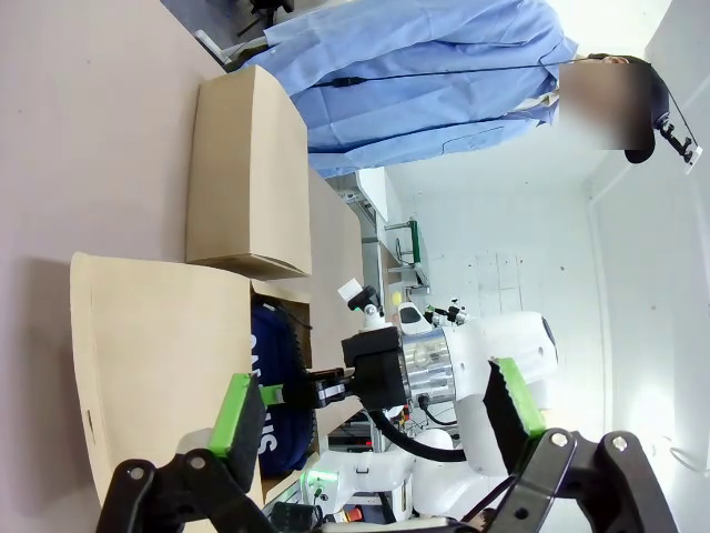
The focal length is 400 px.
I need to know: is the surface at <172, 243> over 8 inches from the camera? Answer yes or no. Yes.
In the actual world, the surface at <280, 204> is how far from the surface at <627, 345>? 131.1 inches.
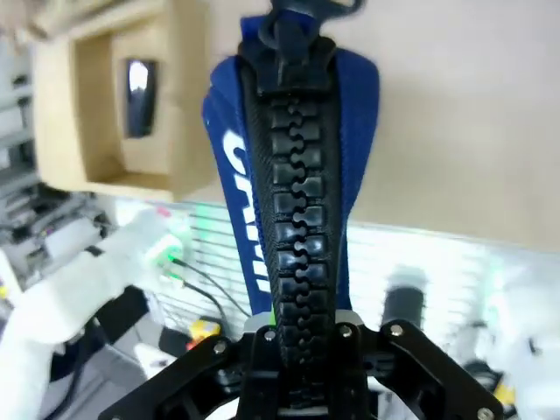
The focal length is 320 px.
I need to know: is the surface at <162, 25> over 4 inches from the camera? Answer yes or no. Yes.
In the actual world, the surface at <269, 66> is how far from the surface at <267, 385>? 3.5 inches.
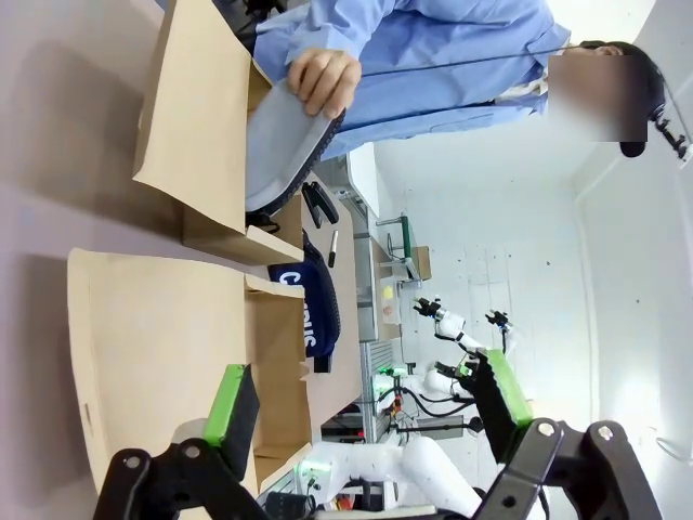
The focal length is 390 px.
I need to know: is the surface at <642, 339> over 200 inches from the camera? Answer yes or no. No.
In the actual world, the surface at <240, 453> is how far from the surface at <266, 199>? 14.8 inches.
